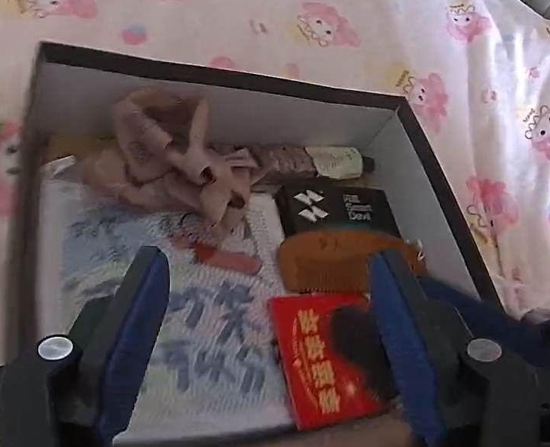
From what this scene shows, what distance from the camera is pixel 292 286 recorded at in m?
0.32

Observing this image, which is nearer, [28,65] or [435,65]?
[28,65]

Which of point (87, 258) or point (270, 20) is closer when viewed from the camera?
point (87, 258)

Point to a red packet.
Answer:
(330, 355)

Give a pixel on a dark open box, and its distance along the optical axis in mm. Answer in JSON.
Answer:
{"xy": [218, 85], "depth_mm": 319}

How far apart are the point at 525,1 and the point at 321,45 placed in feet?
1.94

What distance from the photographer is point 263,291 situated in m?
0.32

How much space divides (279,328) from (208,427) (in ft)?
0.26

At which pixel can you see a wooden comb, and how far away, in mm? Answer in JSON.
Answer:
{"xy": [330, 261], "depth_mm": 339}

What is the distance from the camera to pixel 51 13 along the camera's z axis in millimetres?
385

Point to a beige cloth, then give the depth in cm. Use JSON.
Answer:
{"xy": [184, 151], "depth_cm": 28.8}

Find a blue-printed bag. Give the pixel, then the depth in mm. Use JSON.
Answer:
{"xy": [190, 314], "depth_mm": 287}

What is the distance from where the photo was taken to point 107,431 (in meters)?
0.07

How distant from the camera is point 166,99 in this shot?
31.2 cm

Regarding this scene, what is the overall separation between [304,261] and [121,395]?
25.6cm

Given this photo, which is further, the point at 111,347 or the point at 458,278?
the point at 458,278

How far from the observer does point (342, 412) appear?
28.8 centimetres

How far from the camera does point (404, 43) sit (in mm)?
558

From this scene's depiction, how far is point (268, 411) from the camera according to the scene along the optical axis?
0.28 meters

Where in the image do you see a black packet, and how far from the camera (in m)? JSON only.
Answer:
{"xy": [336, 210], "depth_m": 0.377}

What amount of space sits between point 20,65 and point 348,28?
1.286ft

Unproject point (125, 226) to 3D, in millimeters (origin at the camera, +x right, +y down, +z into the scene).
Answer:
(-98, 4, 299)

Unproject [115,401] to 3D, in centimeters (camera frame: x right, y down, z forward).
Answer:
(-2.8, 3.3, 7.7)
